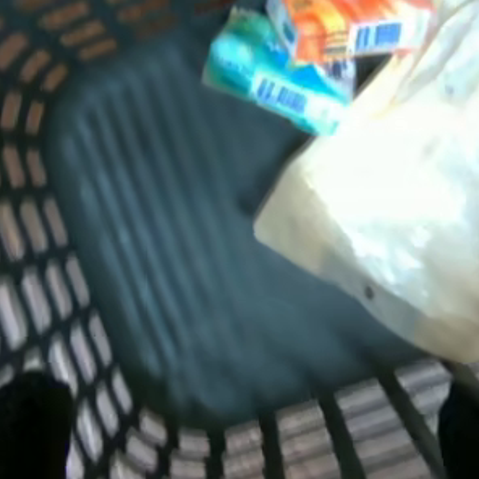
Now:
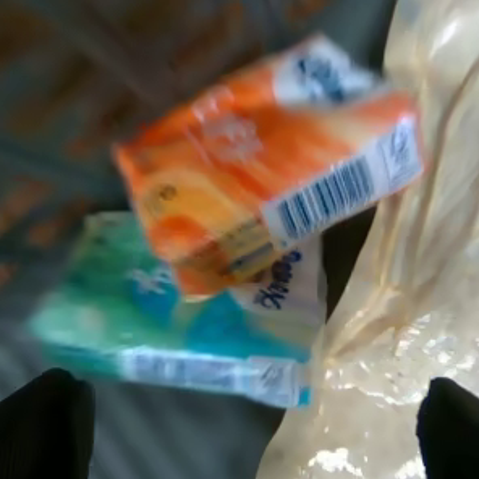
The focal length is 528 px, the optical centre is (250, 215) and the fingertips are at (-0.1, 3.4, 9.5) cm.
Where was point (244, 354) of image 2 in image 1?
[316, 95]
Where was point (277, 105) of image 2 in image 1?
out of view
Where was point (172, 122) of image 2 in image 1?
out of view
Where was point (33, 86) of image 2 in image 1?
out of view
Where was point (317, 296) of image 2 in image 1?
[349, 89]
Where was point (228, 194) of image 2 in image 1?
[339, 13]
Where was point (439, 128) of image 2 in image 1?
[437, 27]
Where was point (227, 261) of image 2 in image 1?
[325, 46]
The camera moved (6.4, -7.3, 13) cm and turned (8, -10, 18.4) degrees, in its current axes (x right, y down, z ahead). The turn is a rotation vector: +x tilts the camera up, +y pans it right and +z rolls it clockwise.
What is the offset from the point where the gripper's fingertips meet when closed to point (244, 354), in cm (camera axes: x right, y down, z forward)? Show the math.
Same point in image 1: (316, 95)
Lens distortion: small
With the camera's turn undone = (316, 95) rotated by (-8, 10, -18.4) degrees = (378, 138)
Parallax in y = 138 − 354 = -216 px
Pixels from centre = 138 − 215 = -77 px
Depth = (focal length × move down − pixels from centre × move ahead) / parallax = (528 × (-7.3) − (-77) × 13) / (-216) = (-3854.4 − (-1001)) / (-216) = -2853.4 / (-216) = 13.2 cm
Right of the camera = (x − centre x) × depth / focal length = (244 − 250) × 13.2 / 528 = -0.1 cm
Down from the camera = (y − centre y) × depth / focal length = (354 − 215) × 13.2 / 528 = 3.5 cm
Offset = (right, down, depth) − fingertips = (-0.1, 3.5, 13.2) − (-0.1, 3.4, 9.5) = (0.0, 0.1, 3.7) cm
Between the fingers? no
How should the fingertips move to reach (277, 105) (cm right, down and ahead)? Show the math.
Same point in image 1: out of view, so can't triangulate
Estimated depth ≈ 13.8 cm
Right of the camera = (x − centre x) × depth / focal length = (277 − 250) × 13.8 / 528 = 0.7 cm
Down from the camera = (y − centre y) × depth / focal length = (105 − 215) × 13.8 / 528 = -2.9 cm
Offset = (right, down, depth) − fingertips = (0.7, -2.9, 13.8) − (-0.1, 3.4, 9.5) = (0.8, -6.3, 4.3) cm
Between the fingers? no
